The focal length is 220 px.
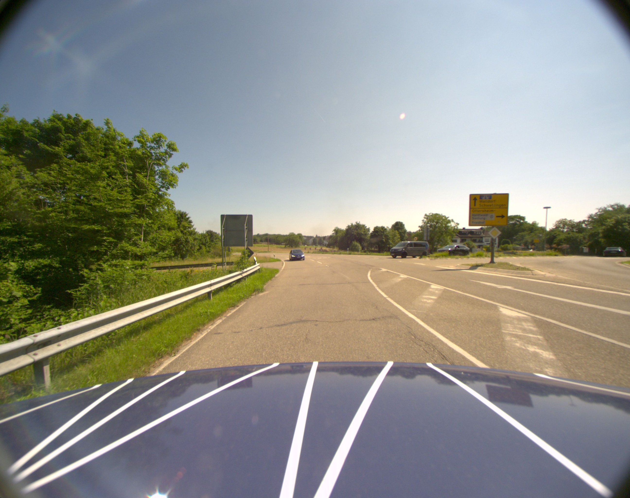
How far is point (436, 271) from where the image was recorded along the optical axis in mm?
12691

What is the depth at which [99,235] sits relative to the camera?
9922 mm

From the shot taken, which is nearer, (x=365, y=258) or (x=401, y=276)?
(x=401, y=276)

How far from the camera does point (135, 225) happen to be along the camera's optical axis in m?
10.3

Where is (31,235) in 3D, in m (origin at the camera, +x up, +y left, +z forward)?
(0.54, 9.98, 7.75)

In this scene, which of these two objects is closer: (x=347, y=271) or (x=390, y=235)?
(x=347, y=271)

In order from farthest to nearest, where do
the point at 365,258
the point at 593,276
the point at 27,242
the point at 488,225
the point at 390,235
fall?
the point at 390,235, the point at 365,258, the point at 488,225, the point at 593,276, the point at 27,242

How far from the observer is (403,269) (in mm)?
14169

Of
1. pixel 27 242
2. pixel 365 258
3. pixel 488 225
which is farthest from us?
pixel 365 258

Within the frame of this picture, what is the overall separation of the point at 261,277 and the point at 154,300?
22.7 feet

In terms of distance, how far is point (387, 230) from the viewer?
77.1m

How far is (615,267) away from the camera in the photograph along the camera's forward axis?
13.6m

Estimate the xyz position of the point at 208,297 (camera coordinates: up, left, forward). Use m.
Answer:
(-1.34, 3.12, 6.41)

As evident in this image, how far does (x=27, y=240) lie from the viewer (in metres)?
7.72

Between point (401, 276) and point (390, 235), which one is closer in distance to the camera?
point (401, 276)

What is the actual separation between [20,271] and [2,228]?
1.42 meters

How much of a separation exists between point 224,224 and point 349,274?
827 centimetres

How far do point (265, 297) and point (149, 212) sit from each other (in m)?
9.55

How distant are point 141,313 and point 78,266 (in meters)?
13.1

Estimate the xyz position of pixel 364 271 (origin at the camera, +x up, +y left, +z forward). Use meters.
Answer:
(-1.26, -3.02, 13.92)

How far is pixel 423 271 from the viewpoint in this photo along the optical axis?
42.1ft

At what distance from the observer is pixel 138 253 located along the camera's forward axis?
1025 cm

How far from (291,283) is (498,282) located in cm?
870
